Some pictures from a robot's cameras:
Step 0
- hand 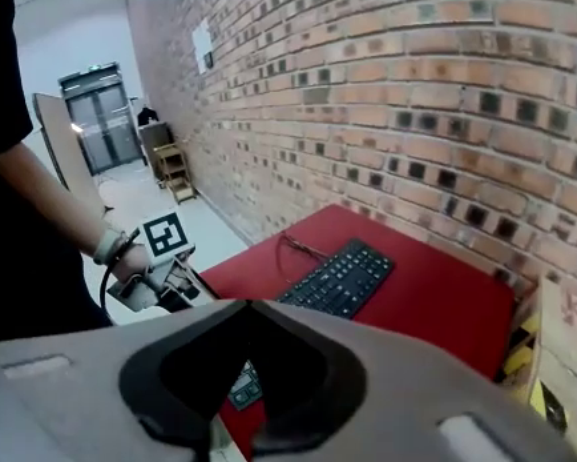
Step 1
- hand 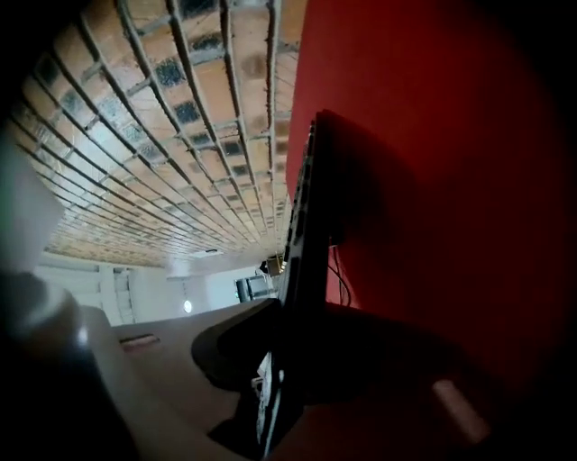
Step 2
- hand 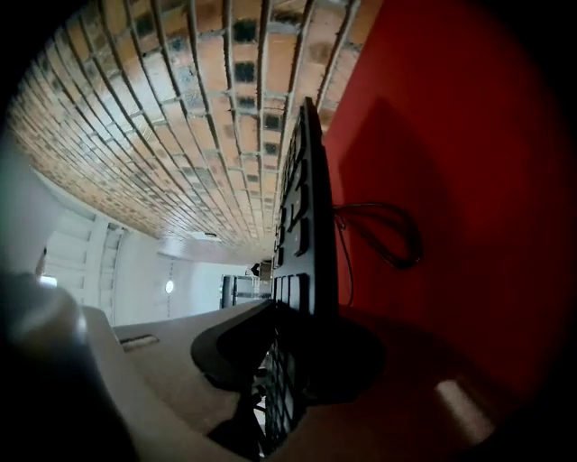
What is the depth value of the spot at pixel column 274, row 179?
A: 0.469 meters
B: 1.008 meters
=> A: 0.469 meters
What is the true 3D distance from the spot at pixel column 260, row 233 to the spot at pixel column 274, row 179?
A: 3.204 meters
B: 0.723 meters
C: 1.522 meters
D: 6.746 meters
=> B: 0.723 meters
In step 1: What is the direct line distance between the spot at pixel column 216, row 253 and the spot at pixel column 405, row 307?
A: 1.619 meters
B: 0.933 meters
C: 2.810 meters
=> A: 1.619 meters
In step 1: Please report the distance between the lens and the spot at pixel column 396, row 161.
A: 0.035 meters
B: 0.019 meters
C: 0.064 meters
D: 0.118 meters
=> C: 0.064 meters
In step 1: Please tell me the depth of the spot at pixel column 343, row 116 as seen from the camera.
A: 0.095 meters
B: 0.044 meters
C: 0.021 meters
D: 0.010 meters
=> A: 0.095 meters
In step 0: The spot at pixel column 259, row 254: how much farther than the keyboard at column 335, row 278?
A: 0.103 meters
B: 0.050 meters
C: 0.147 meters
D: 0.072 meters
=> A: 0.103 meters
